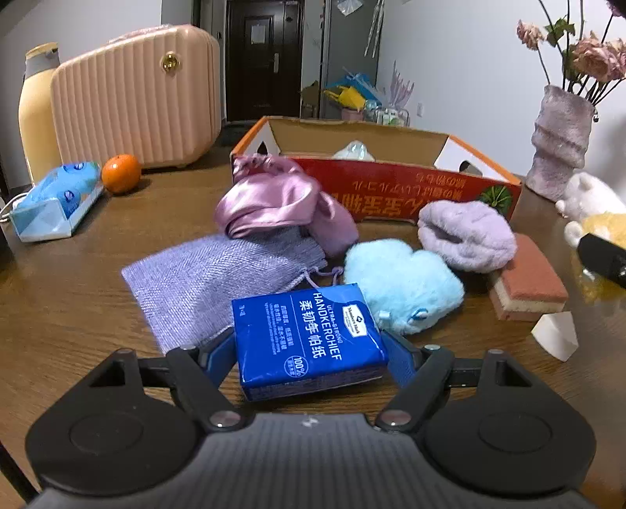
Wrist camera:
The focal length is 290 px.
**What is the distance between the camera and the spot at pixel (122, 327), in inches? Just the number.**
7.0

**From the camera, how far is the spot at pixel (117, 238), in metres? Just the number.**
0.268

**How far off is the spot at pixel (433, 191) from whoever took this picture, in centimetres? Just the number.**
27.9

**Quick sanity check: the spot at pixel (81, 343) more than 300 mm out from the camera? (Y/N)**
N.

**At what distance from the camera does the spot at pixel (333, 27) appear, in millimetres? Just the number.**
2135

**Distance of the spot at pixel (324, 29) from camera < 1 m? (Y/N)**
N.

